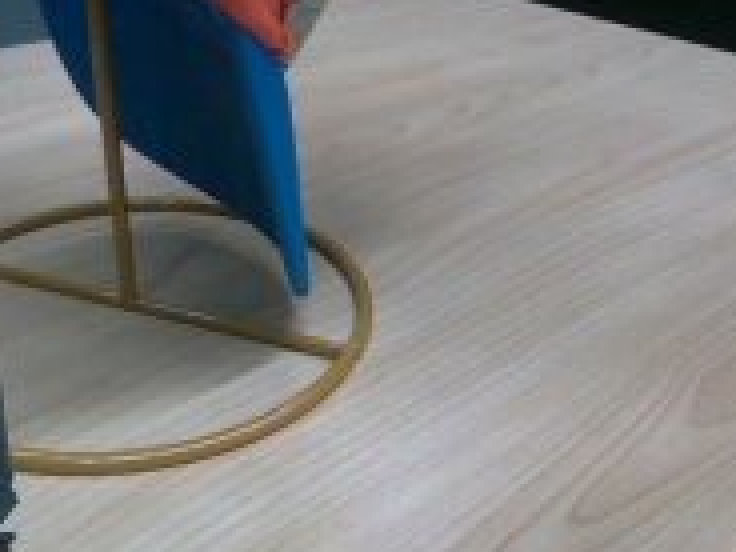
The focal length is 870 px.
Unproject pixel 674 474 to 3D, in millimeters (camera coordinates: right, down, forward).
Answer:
(80, 52, 230)

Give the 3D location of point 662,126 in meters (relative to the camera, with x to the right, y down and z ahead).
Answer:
(0.154, -0.079, 0.467)

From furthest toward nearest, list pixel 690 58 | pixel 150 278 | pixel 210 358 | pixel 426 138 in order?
pixel 690 58 > pixel 426 138 > pixel 150 278 > pixel 210 358

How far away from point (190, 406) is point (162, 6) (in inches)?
4.45

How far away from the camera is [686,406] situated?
0.26m

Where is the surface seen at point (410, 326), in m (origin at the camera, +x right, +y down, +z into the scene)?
(0.013, 0.017, 0.286)

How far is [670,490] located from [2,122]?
0.36 m

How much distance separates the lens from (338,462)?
22.8 centimetres

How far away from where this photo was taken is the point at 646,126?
18.33 inches

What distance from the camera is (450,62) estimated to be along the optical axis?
0.55 metres

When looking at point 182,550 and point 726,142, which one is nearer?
point 182,550

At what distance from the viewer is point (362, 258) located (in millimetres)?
325

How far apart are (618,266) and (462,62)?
0.840 feet

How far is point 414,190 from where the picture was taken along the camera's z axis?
379 millimetres

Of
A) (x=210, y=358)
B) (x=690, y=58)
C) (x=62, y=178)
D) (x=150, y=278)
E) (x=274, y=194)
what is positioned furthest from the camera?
(x=690, y=58)

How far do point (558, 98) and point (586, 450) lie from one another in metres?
0.30

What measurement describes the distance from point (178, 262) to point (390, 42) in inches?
12.53

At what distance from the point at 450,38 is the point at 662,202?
0.26 metres

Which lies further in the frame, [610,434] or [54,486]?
[610,434]

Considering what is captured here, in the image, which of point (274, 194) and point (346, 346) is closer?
point (274, 194)

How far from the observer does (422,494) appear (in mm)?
219

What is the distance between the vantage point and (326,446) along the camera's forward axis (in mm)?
233

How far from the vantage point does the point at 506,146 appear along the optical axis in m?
0.43
